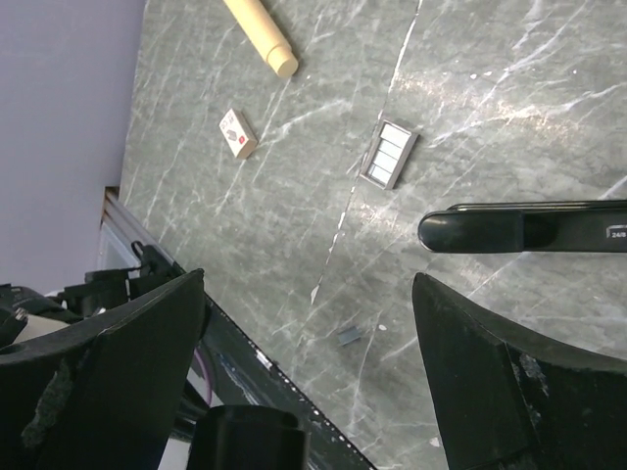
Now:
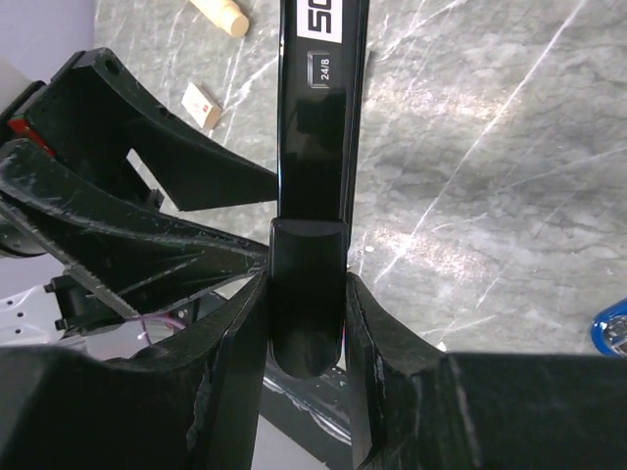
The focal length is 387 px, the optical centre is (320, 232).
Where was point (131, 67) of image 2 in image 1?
[174, 67]
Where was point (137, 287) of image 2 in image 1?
moved
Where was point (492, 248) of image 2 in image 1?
hidden
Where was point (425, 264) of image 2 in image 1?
hidden
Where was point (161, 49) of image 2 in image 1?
[205, 61]
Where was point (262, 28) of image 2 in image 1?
[310, 74]
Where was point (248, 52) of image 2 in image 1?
[292, 93]
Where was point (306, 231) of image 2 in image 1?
moved
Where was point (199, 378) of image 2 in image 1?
on the gripper
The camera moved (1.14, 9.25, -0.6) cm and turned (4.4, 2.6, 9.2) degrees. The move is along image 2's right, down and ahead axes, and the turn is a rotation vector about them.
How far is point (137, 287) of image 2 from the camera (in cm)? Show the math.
Match in image 1: it moved, so can't triangulate
Depth by eye ≈ 19.2 cm
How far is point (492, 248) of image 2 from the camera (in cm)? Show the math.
Match in image 1: hidden, so can't triangulate
Depth by eye ≈ 29.7 cm
